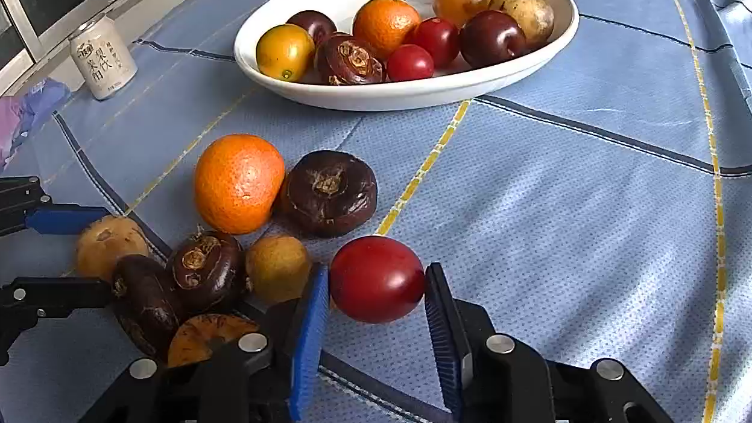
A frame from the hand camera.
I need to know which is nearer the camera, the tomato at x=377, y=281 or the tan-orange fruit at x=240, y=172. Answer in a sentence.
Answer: Of the tomato at x=377, y=281 and the tan-orange fruit at x=240, y=172, the lower depth value goes to the tomato.
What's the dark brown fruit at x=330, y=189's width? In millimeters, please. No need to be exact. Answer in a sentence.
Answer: The breadth of the dark brown fruit at x=330, y=189 is about 43 mm.
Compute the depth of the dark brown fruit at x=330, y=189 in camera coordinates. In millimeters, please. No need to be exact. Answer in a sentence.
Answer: From the lens, the dark brown fruit at x=330, y=189 is about 162 mm away.
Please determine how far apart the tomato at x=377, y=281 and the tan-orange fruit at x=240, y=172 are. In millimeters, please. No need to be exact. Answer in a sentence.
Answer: The Euclidean distance from the tomato at x=377, y=281 to the tan-orange fruit at x=240, y=172 measures 76 mm.
